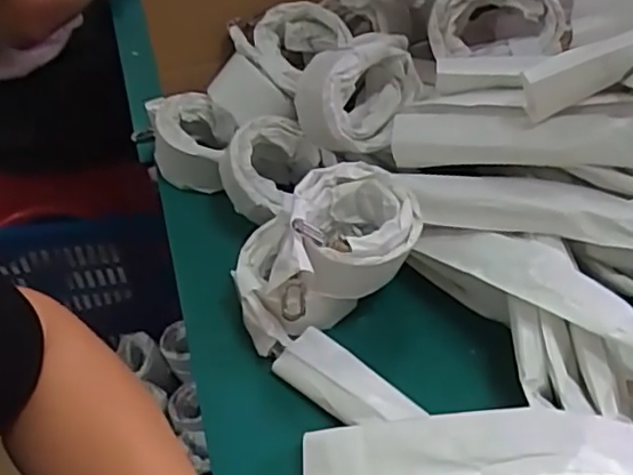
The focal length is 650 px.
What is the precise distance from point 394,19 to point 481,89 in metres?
0.166

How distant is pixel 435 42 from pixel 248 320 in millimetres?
278

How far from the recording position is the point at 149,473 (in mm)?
341

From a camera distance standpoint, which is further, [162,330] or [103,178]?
[162,330]

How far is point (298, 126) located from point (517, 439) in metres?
0.319

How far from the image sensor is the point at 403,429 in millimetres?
417

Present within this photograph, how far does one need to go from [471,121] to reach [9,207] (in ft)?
2.930

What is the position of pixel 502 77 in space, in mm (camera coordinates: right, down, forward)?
(148, -128, 519)

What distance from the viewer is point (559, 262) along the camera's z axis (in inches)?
18.41

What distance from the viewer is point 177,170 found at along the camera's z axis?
0.627 metres

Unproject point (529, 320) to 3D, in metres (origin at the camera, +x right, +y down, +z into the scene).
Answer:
(0.148, 0.058, 0.452)

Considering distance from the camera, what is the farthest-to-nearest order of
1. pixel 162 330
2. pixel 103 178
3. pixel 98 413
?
1. pixel 162 330
2. pixel 103 178
3. pixel 98 413

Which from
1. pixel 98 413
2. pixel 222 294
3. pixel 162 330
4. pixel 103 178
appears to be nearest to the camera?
pixel 98 413

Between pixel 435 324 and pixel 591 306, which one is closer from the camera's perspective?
pixel 591 306

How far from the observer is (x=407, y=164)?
0.543 m

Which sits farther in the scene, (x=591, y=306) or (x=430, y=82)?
(x=430, y=82)

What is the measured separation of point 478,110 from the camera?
20.34 inches

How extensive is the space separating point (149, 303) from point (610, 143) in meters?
0.954

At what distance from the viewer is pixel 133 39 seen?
2.895 ft

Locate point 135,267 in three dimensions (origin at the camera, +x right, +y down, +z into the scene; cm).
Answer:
(-33.0, 5.5, 118.7)

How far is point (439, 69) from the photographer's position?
0.534 m

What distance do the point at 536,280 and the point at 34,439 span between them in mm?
336

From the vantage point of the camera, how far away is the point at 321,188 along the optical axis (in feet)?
1.586
